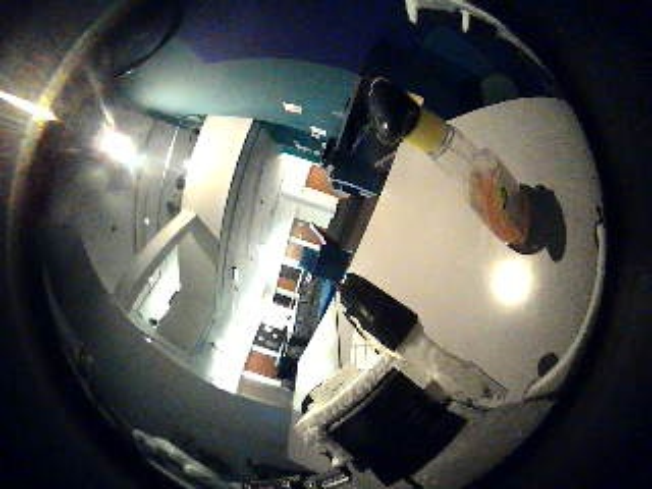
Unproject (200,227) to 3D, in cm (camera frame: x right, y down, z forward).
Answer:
(-308.7, -34.3, 322.3)

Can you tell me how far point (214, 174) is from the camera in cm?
307.6

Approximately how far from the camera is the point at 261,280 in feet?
19.93

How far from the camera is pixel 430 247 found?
280 mm

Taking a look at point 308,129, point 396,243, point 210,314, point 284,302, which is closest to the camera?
point 396,243

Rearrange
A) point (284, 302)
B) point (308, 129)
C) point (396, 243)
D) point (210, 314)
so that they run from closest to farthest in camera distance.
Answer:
point (396, 243), point (308, 129), point (210, 314), point (284, 302)

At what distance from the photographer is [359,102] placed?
97.1 cm

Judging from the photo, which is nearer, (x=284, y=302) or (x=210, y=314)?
(x=210, y=314)

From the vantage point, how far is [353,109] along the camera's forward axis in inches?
41.54

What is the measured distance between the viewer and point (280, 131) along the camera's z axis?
361.6 centimetres

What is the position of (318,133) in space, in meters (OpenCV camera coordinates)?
(-0.086, -2.148, 2.686)

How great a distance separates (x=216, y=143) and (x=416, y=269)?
4.62 metres

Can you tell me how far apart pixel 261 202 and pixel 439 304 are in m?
5.32

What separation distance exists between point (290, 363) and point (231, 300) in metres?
3.34

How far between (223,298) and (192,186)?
328.4 cm

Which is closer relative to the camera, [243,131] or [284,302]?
[243,131]

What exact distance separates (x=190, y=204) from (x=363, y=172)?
4.22 meters

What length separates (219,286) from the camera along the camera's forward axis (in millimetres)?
3642

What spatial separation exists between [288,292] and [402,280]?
6.33m

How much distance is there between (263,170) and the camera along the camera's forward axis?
170.09 inches

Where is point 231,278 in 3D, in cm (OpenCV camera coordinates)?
(-280.6, 114.3, 419.8)

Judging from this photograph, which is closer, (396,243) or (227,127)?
(396,243)

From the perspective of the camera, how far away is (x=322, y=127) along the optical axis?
236.3 cm
